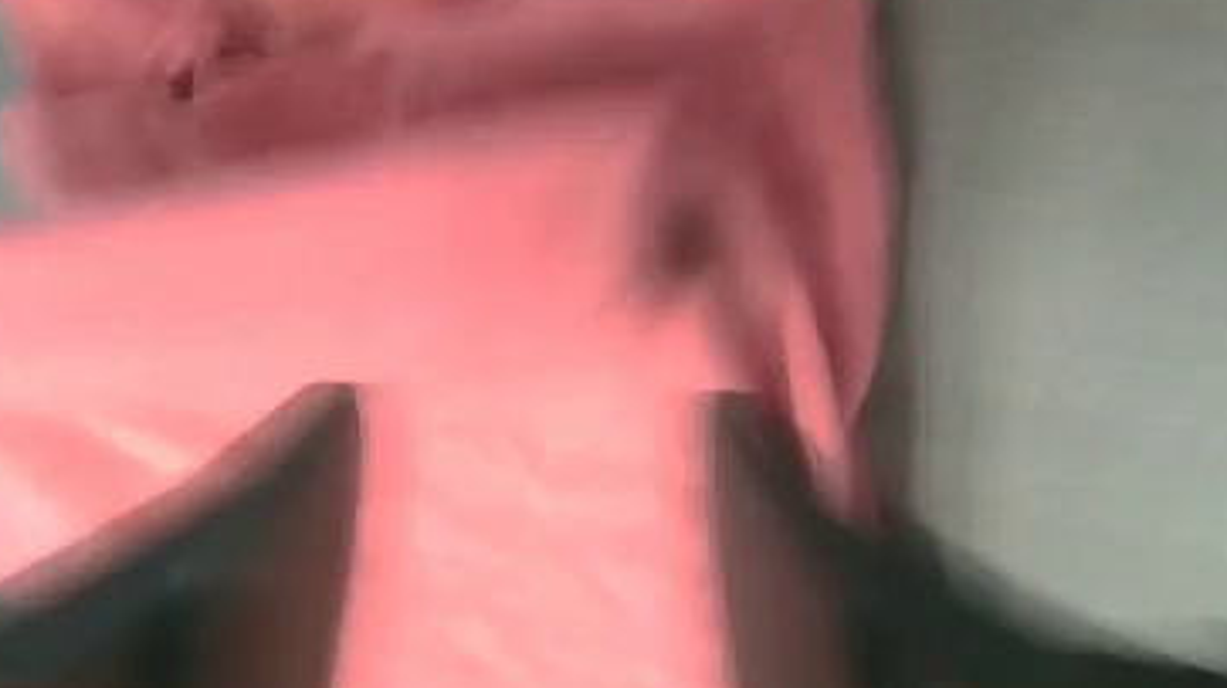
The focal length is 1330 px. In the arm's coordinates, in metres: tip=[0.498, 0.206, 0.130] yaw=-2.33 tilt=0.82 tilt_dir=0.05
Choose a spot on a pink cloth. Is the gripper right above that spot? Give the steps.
Pink cloth: pixel (533, 177)
Going straight down, the gripper lands at: (914, 186)
Error right in the picture: about -0.049 m
Error up in the picture: about 0.003 m
Picture right, in the arm's axes = (cos(yaw), sin(yaw)) = (cos(-2.33), sin(-2.33)) = (-0.688, -0.725)
Picture up, in the arm's axes = (-sin(yaw), cos(yaw)) = (0.725, -0.688)
Move = error right * picture right + error up * picture up = -0.049 * (-0.688, -0.725) + 0.003 * (0.725, -0.688) = (0.036, 0.033) m
Target = tip + move = (0.498, 0.206) + (0.036, 0.033) = (0.534, 0.239) m
Length of the move = sqrt(0.036^2 + 0.033^2) = 0.049 m
Lined up (within 0.02 m)? 0.049 >= 0.02, so no
